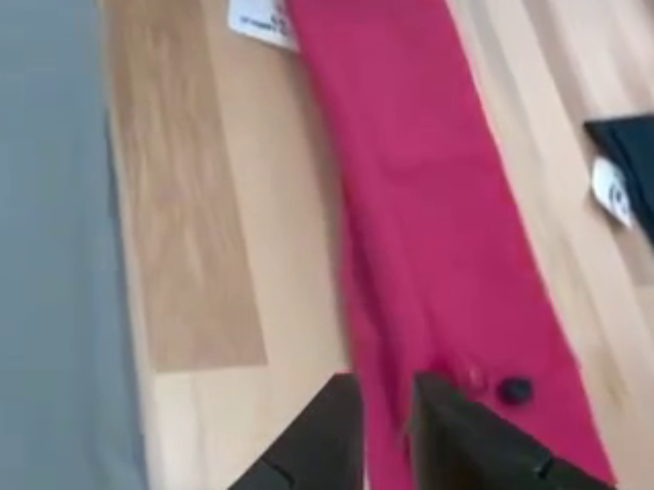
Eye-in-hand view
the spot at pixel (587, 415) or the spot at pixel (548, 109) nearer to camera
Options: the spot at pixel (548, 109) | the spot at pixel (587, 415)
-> the spot at pixel (587, 415)
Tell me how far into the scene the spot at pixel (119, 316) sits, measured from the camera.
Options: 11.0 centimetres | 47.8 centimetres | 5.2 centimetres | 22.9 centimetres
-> 22.9 centimetres
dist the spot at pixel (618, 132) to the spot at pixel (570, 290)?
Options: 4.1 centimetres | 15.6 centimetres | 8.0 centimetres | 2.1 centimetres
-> 15.6 centimetres
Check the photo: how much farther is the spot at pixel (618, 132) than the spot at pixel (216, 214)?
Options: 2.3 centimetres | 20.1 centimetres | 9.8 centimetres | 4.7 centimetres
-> 20.1 centimetres
